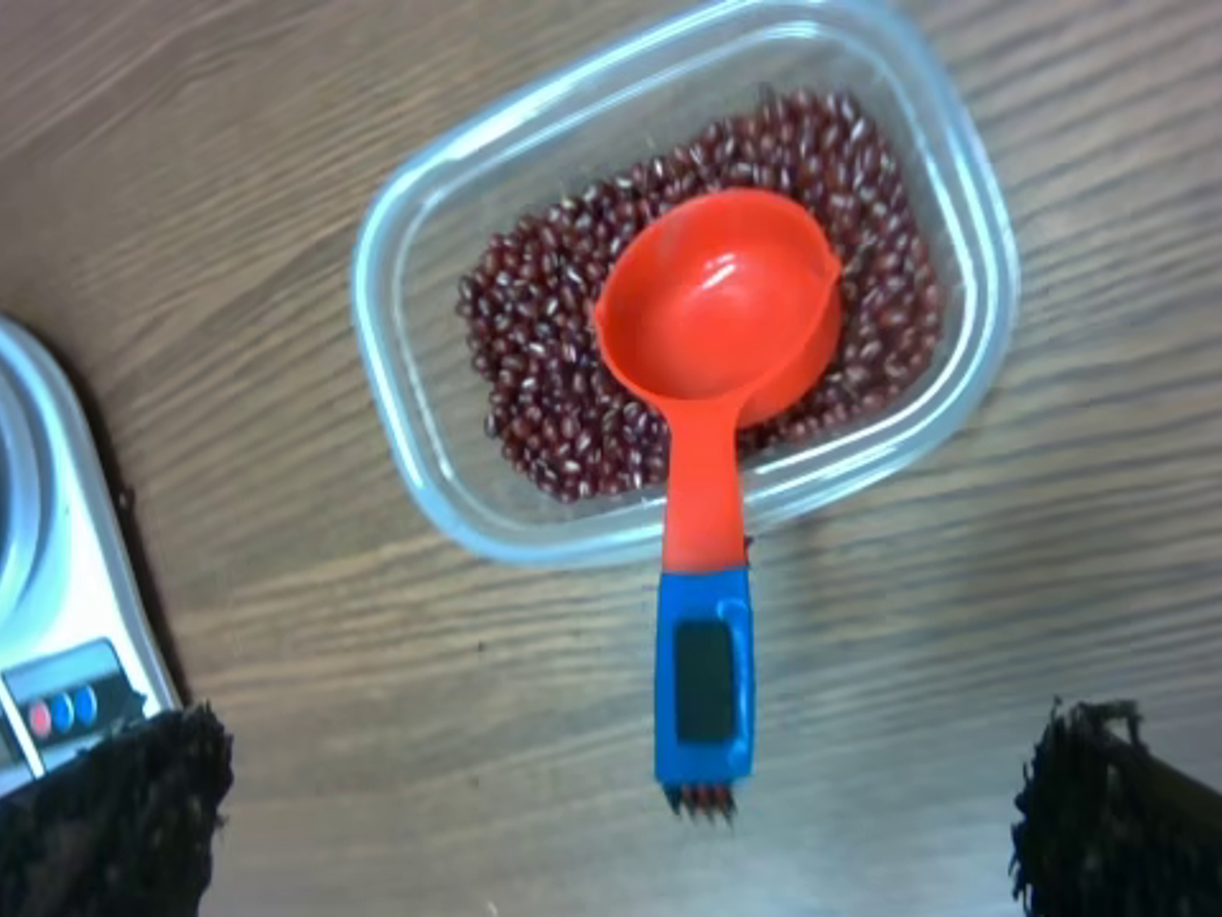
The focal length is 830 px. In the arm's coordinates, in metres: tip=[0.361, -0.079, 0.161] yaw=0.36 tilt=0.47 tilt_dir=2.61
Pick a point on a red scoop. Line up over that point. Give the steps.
Red scoop: pixel (703, 332)
Going straight down, the gripper lands at: (763, 585)
Gap right in the image ~ -0.027 m
Gap up in the image ~ 0.059 m
Image right, in the arm's axes = (cos(yaw), sin(yaw)) = (cos(0.36), sin(0.36)) = (0.936, 0.352)
Image up, in the arm's axes = (-sin(yaw), cos(yaw)) = (-0.352, 0.936)
Move = gap right * image right + gap up * image up = -0.027 * (0.936, 0.352) + 0.059 * (-0.352, 0.936) = (-0.046, 0.046) m
Target = tip + move = (0.361, -0.079) + (-0.046, 0.046) = (0.315, -0.033) m
Distance to move = sqrt((-0.046)**2 + 0.046**2) = 0.065 m
Lined up to begin with (within 0.02 m)? 0.065 >= 0.02, so no
